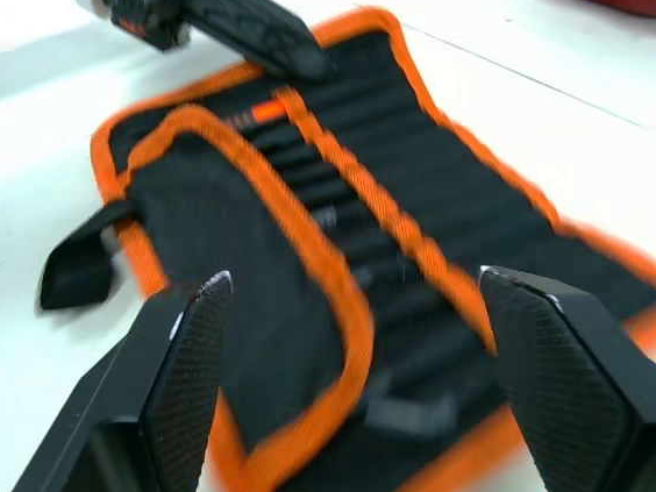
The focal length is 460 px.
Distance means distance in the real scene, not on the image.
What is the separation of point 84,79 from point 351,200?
0.172 metres

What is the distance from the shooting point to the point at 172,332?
0.069 metres

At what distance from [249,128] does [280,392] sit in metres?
0.129

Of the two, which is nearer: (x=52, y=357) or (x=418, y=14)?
(x=52, y=357)

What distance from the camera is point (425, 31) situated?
28.9 cm

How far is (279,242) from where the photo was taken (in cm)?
17.7

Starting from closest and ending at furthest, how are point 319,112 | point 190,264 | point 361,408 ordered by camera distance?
point 361,408, point 190,264, point 319,112

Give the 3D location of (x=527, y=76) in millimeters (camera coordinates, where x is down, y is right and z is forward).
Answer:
(-96, 113, 261)

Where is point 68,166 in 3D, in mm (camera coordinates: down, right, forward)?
(-36, -119, 203)

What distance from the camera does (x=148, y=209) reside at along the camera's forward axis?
0.599 ft

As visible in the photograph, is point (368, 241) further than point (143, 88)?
No

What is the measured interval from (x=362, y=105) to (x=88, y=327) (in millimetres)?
159

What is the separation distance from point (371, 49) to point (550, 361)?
22.7cm

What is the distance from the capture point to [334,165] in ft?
0.655

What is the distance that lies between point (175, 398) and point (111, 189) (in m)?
0.151

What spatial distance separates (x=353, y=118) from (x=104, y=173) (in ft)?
0.385

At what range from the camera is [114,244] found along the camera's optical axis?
0.175 m

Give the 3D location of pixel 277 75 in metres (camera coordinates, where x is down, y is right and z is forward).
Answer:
(-0.088, -0.026, 0.234)

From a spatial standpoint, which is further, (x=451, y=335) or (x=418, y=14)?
(x=418, y=14)

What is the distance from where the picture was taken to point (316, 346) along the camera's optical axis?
0.470 feet

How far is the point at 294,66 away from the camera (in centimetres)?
22.9

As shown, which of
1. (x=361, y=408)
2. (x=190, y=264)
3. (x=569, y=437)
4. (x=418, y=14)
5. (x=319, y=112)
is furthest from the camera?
(x=418, y=14)

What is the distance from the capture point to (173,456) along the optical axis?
65 millimetres
